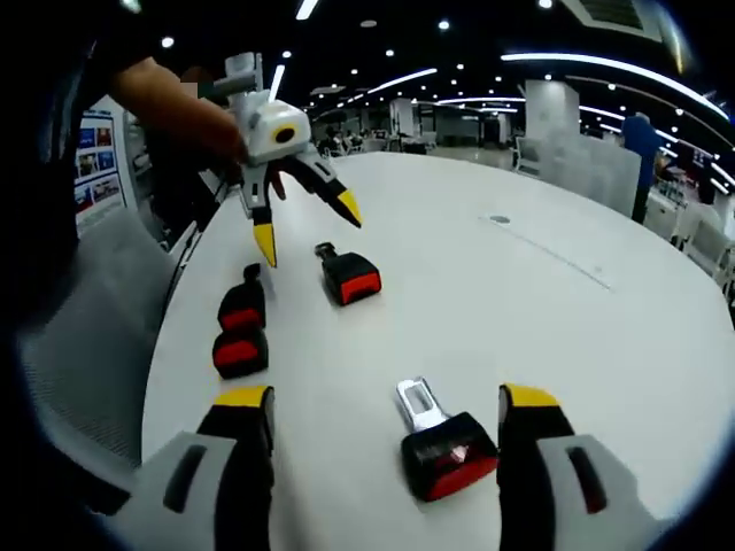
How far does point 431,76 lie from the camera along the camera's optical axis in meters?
4.251

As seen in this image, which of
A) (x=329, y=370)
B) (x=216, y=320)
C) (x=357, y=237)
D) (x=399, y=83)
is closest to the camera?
(x=329, y=370)

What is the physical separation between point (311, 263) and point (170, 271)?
31.3 centimetres

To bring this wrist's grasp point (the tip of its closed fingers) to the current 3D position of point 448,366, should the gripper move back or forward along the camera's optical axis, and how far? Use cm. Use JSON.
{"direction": "forward", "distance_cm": 5.4}

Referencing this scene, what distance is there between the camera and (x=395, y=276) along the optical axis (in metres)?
0.288

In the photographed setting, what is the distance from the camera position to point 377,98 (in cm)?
490.3

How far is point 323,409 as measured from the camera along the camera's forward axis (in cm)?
15.7

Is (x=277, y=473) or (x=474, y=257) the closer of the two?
(x=277, y=473)

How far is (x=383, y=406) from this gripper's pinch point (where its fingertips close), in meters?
0.042

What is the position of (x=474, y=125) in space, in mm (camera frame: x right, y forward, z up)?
(2354, 4555, 3712)

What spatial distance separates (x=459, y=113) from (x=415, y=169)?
545.6 cm

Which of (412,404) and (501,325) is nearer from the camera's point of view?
(412,404)

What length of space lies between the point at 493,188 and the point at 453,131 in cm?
559.6

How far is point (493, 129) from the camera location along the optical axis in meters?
4.335

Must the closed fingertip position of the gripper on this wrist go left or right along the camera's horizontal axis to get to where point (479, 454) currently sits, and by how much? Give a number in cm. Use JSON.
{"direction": "right", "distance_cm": 5.1}

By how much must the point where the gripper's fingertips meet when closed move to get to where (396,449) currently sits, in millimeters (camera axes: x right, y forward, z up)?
(10, 4, -46)

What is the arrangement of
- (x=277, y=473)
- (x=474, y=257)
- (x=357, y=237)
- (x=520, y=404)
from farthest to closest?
(x=357, y=237) > (x=474, y=257) > (x=277, y=473) > (x=520, y=404)

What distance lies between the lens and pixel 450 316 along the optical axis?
22.6 cm

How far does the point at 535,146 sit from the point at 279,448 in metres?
3.059

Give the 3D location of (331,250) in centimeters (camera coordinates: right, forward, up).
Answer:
(-6.4, 34.5, 4.5)

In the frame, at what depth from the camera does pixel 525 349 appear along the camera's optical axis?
7.10 inches

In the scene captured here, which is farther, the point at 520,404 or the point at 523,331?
the point at 523,331

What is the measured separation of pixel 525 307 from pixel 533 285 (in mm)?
48

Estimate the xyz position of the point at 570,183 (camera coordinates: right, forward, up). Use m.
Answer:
(0.759, 0.663, 0.386)

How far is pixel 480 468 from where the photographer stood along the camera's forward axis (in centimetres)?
9.2

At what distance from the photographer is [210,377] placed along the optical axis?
17.7 cm

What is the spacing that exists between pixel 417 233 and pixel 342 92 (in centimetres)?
670.3
